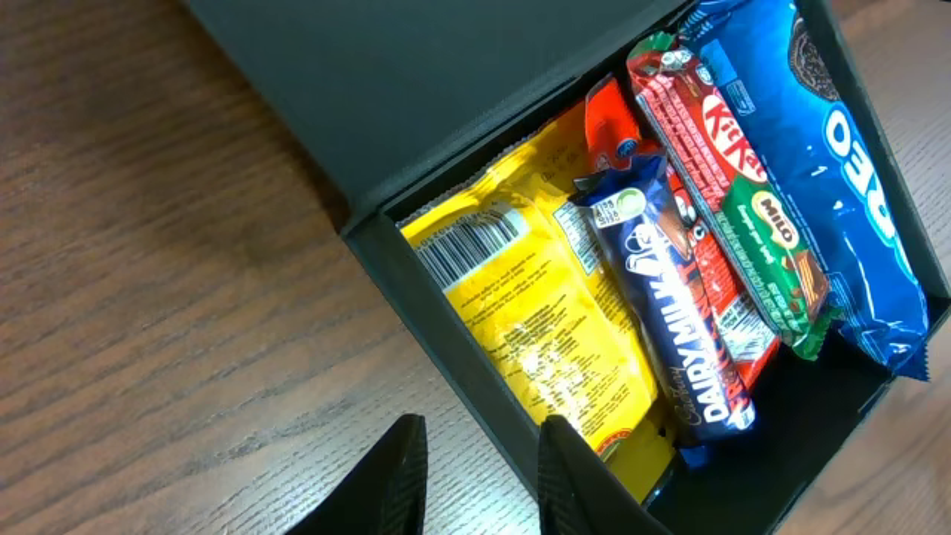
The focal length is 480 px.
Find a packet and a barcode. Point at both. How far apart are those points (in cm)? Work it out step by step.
Packet: pixel (748, 36), depth ≈ 17.9 cm
Barcode: pixel (467, 244), depth ≈ 17.7 cm
Difference in the image plane ≈ 13.1 cm
Depth difference = 17.9 - 17.7 = 0.2 cm
Straight-line distance = √(difference in the image plane² + depth difference²) = √(13.1² + 0.2²) = 13.1 cm
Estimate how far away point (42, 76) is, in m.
0.167
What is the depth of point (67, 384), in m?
0.170
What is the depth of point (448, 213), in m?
0.183
